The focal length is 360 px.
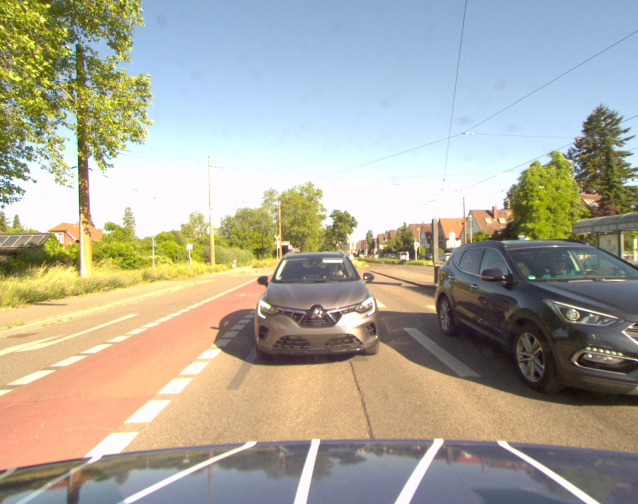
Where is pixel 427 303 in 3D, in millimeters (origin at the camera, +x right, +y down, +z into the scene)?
(3424, 1635, 11496)

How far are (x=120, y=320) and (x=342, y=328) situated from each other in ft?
25.9

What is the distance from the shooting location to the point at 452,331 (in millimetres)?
6272

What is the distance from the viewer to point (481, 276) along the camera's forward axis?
5.27 m

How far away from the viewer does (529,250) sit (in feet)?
146

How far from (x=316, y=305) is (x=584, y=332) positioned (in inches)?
116

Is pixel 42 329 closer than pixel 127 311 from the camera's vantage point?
Yes

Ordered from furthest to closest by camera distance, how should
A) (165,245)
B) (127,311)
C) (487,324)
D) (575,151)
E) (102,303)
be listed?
(575,151) > (165,245) > (102,303) > (127,311) > (487,324)

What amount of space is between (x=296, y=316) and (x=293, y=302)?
1.18 feet

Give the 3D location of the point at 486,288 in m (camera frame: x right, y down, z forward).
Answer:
(2.14, 0.47, 4.65)

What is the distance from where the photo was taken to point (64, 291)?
1251cm

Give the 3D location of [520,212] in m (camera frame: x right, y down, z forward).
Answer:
(22.71, -4.38, 41.23)

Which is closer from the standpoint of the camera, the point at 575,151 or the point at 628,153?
the point at 628,153

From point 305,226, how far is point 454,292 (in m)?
71.6

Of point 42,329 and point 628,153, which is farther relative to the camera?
point 628,153

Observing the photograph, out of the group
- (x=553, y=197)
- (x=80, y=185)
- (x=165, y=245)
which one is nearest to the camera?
(x=80, y=185)

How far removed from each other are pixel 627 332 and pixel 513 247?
47.5m

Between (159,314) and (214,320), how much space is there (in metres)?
2.29

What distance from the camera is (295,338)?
14.9 feet

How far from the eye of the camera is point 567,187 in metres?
40.8

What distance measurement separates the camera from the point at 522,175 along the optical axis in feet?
135

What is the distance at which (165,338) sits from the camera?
7501mm

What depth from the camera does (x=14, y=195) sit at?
43.6ft
